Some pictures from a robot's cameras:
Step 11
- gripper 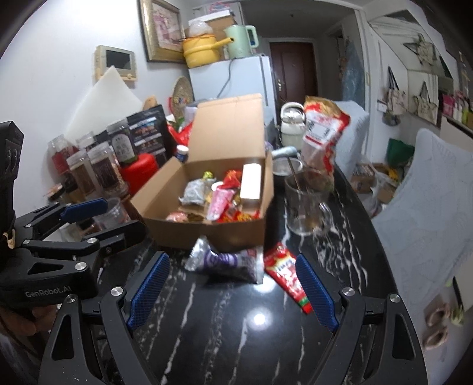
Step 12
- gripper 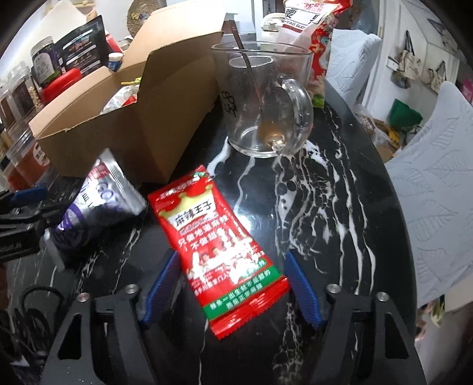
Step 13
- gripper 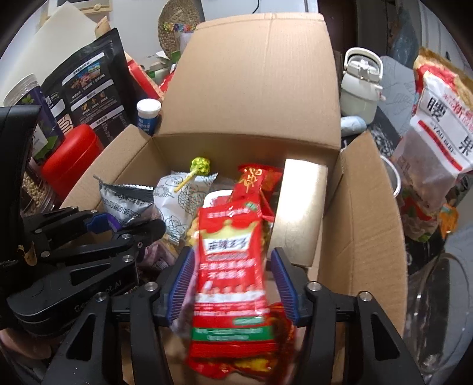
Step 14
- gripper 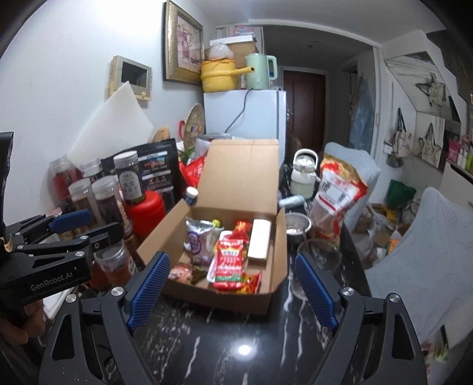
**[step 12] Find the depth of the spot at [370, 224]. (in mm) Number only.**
130

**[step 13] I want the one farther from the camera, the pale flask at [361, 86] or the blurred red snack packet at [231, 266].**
pale flask

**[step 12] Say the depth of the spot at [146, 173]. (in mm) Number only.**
159

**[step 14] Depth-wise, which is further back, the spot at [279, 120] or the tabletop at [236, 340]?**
spot at [279, 120]

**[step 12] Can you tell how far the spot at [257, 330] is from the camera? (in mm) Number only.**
95

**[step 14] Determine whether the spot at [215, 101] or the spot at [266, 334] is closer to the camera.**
spot at [266, 334]

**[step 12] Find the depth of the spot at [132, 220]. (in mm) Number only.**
148

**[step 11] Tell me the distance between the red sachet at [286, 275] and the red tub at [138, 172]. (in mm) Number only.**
398

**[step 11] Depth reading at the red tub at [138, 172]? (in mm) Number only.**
405

